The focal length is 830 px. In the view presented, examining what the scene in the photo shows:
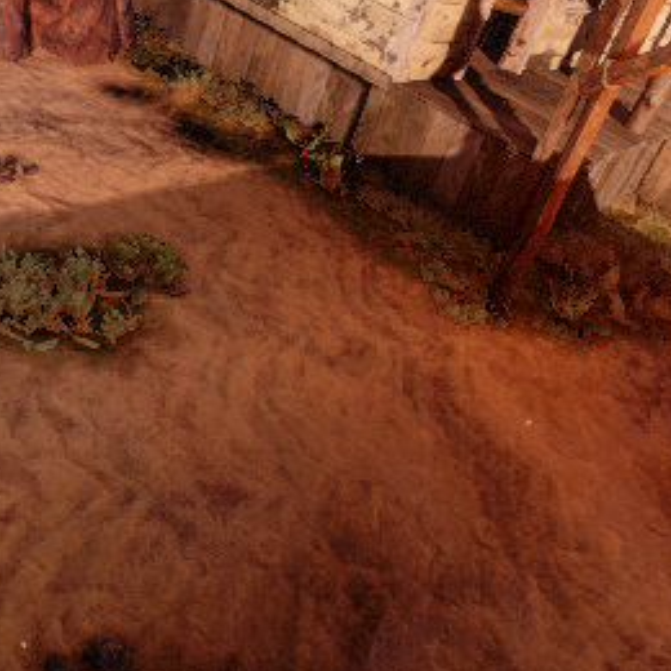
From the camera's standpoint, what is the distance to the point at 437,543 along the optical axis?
4.79 meters

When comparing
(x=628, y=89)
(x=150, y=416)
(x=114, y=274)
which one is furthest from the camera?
(x=628, y=89)

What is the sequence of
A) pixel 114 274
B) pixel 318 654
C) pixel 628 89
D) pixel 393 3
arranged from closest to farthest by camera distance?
pixel 318 654 < pixel 114 274 < pixel 393 3 < pixel 628 89

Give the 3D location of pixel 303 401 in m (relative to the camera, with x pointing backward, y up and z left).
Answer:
(-5.42, -0.41, 0.23)

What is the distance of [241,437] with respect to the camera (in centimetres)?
493

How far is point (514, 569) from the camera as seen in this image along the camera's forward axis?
486 cm

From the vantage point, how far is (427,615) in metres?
4.37

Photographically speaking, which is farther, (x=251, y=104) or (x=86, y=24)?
(x=251, y=104)

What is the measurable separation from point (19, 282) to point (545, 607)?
3.66 metres

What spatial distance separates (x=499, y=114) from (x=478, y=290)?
2.35 m

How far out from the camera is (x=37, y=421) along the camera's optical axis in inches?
174

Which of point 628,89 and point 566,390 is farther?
point 628,89

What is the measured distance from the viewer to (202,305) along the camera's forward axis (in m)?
5.88

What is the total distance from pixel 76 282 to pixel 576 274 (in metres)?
4.47

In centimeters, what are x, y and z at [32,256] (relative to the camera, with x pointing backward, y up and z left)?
(-556, 56, 210)

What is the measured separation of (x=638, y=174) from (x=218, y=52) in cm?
570

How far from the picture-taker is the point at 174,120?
8.43 m

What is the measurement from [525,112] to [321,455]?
5.67 meters

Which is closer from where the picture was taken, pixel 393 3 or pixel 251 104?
pixel 393 3

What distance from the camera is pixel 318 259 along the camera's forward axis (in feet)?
23.0

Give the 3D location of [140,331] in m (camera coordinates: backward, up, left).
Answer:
(-5.38, 0.04, 1.29)

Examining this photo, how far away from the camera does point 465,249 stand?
8.07 metres

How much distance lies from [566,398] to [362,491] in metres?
2.34
